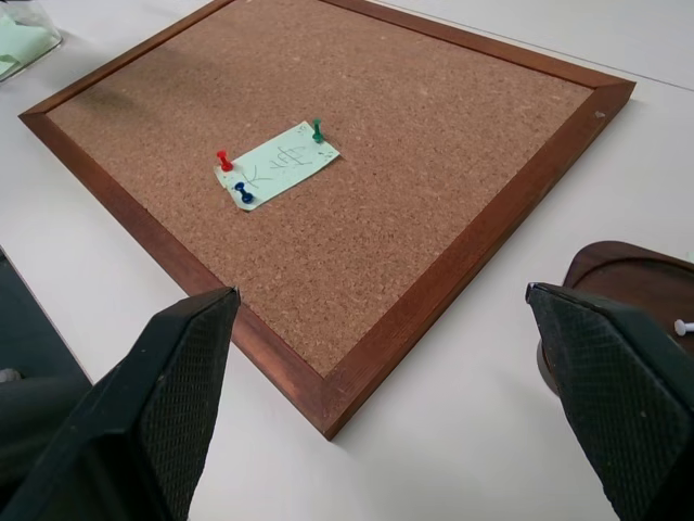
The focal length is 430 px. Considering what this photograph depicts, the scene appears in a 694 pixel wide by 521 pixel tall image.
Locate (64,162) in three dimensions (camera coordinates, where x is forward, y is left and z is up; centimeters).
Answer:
(32.4, 21.3, 7.7)

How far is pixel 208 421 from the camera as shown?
0.082m

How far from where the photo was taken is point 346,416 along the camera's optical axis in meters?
0.192

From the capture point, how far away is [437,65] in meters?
0.322

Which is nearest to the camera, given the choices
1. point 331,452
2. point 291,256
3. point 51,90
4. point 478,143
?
point 331,452

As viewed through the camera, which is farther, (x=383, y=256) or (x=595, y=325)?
(x=383, y=256)

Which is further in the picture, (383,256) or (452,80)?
(452,80)

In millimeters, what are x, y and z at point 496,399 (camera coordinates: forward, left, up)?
(196, -71, -64)

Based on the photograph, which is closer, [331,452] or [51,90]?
[331,452]

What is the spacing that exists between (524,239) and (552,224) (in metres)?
0.020

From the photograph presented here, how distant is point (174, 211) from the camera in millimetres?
277

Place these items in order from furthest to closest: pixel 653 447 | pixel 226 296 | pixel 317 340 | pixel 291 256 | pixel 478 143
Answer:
pixel 478 143
pixel 291 256
pixel 317 340
pixel 226 296
pixel 653 447

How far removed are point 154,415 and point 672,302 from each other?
23.1cm

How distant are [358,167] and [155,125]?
17.5 cm

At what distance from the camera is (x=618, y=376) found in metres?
0.070

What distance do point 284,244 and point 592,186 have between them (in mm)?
187

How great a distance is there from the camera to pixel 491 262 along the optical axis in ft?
0.764

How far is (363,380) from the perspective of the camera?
197mm

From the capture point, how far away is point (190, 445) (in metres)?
0.072

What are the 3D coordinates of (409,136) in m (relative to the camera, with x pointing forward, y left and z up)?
(0.283, -0.045, 0.083)

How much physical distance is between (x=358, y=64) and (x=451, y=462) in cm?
29.0

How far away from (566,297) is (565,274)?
5.95 inches

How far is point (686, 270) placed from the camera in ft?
0.682
